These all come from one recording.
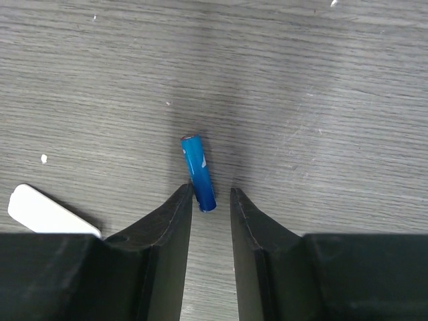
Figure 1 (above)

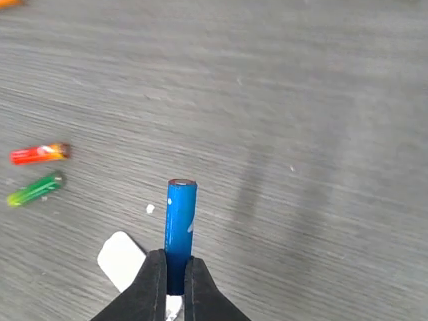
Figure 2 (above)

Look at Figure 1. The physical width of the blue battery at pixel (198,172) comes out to 0.4in.
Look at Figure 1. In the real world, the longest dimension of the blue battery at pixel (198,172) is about 1.7in.
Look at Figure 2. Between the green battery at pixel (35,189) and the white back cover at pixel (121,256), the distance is 2.9in.
